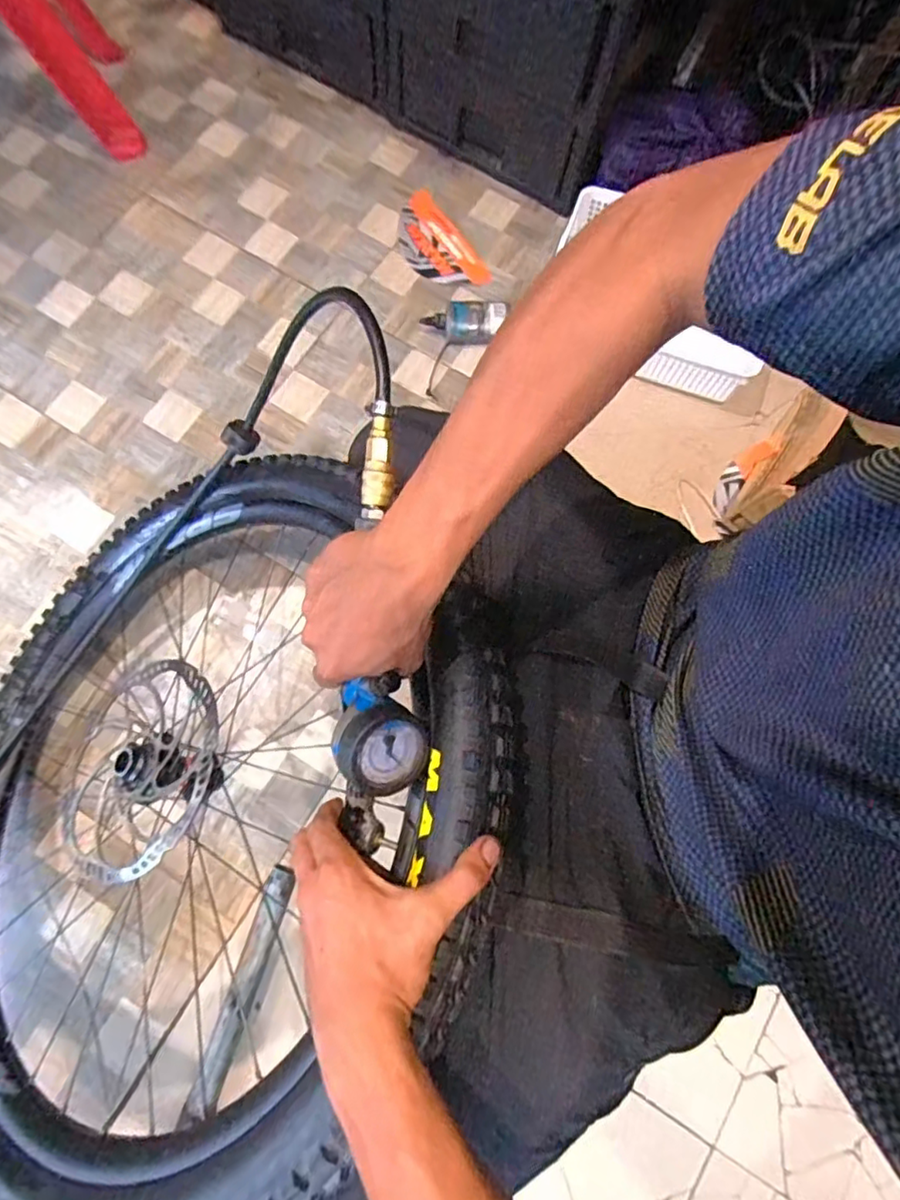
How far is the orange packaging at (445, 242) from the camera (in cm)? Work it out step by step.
Endpoints: (413, 193), (487, 284)
Actual size ≈ 19.1 cm
Apparent size = √((487 − 413)² + (284 − 193)²) = 117 px
Focal length ≈ 600 px
Depth = focal length × actual size / apparent size = 600 × 19.1 / 117 = 97.9 cm
